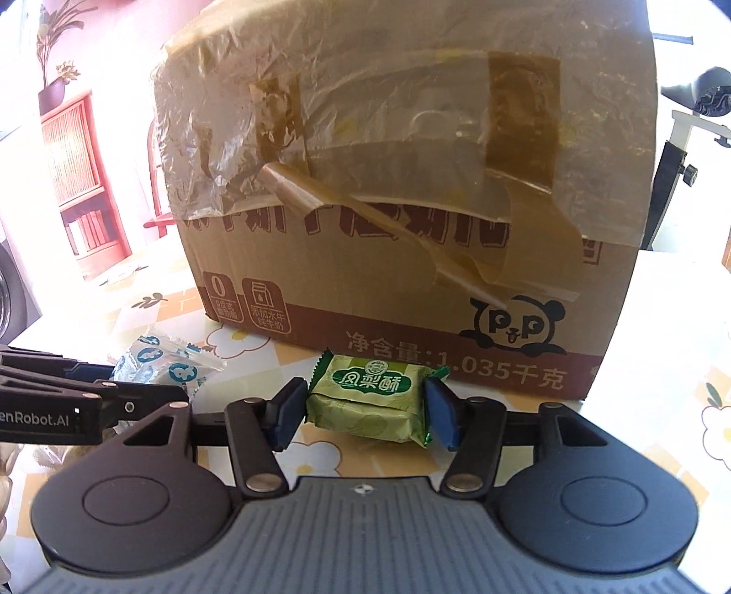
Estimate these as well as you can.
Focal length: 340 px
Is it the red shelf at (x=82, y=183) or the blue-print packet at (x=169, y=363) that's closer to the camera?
The nearer one is the blue-print packet.
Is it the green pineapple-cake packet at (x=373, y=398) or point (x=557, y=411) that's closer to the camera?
The nearer one is point (x=557, y=411).
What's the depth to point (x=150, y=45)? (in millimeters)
Approximately 565 mm.
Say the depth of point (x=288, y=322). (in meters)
Depth: 0.225 m.
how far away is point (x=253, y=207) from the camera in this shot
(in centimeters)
17.5 cm from the camera.
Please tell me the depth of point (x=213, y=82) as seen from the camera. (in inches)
The camera is 5.8 in from point (x=213, y=82).
